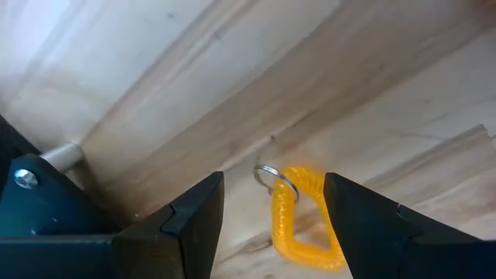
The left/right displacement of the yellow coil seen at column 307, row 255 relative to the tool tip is 2 cm right.
